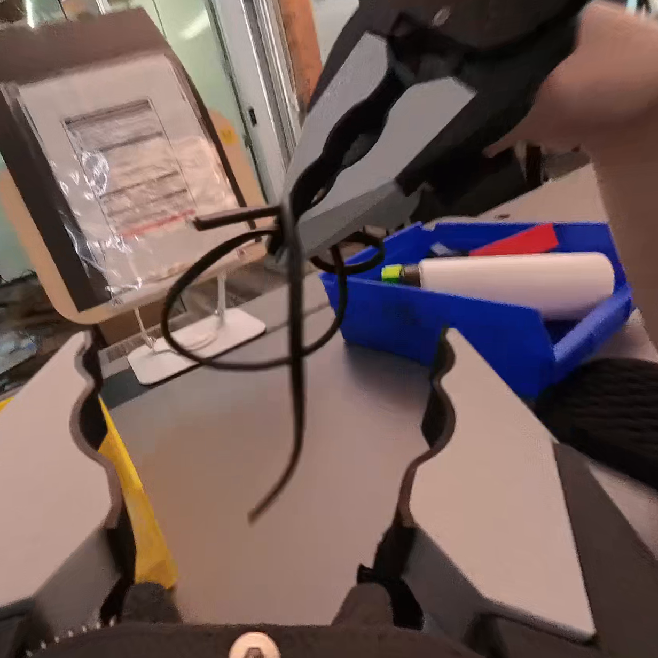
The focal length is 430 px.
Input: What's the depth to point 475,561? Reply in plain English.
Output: Roughly 66mm from the viewpoint.
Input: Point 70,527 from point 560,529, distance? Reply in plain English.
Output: Estimated: 79mm.
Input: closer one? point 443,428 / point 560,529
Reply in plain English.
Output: I'd say point 560,529.
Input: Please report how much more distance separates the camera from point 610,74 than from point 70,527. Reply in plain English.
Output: 148mm behind.
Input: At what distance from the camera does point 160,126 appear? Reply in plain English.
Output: Around 607mm.
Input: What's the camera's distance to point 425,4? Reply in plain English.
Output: Roughly 189mm.
